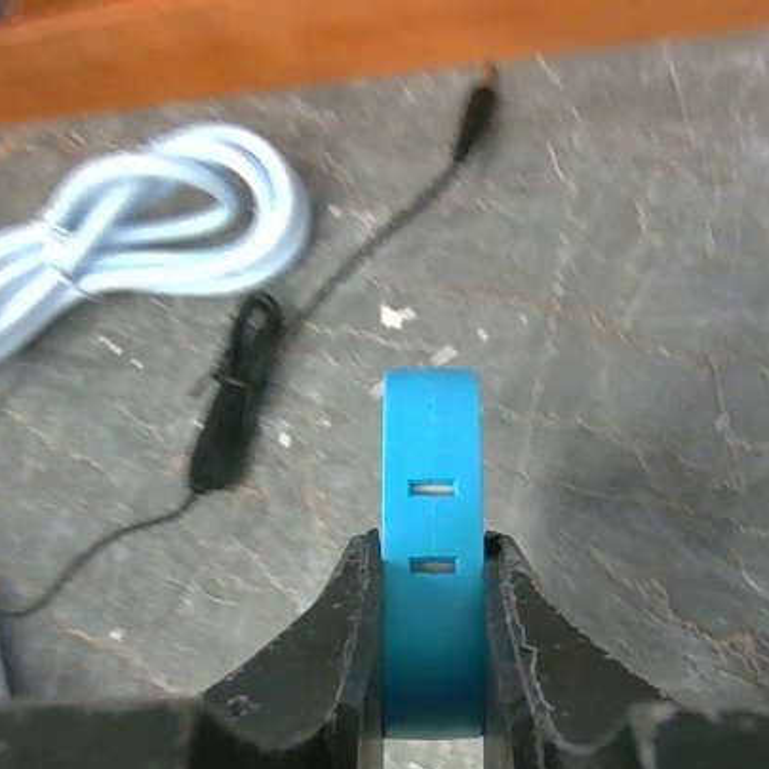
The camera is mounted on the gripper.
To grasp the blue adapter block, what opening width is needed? About 1.5 centimetres.
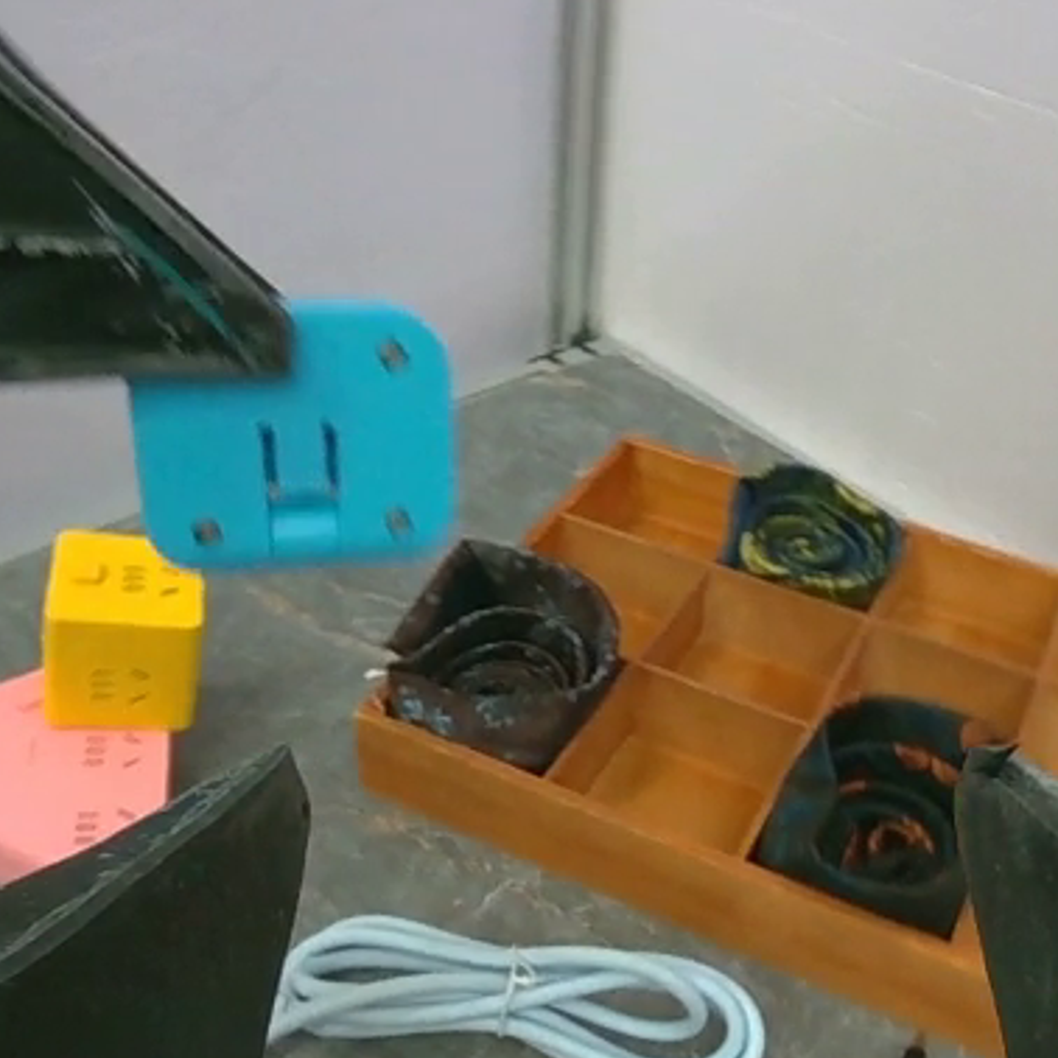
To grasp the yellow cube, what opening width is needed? About 5.8 centimetres.
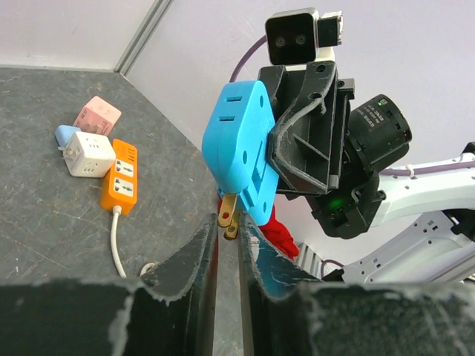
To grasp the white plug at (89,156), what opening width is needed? About 8.2 centimetres.
